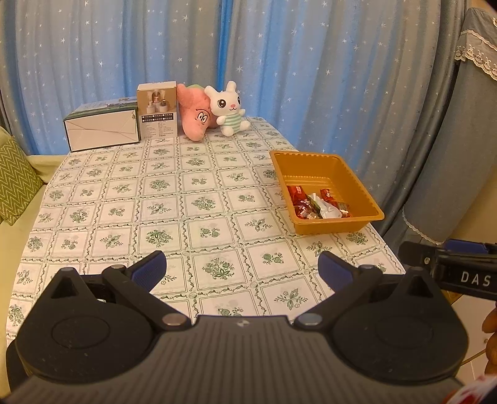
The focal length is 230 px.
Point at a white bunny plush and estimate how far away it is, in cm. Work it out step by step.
Pixel: (228, 109)
Endpoints: (212, 113), (240, 103)
Apparent size = √((240 - 212)² + (113 - 103)²) = 30 px
Actual size ≈ 10.1 cm
Depth = focal length · actual size / apparent size = 230 · 10.1 / 30 = 77.4 cm
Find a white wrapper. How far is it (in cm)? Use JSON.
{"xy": [328, 210], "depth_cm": 47.3}
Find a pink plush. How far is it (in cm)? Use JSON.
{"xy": [196, 116], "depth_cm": 74.8}
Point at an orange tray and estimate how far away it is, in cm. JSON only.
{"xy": [357, 182], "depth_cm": 52.0}
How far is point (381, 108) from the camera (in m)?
1.009
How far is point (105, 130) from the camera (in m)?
0.653
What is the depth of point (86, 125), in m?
0.620
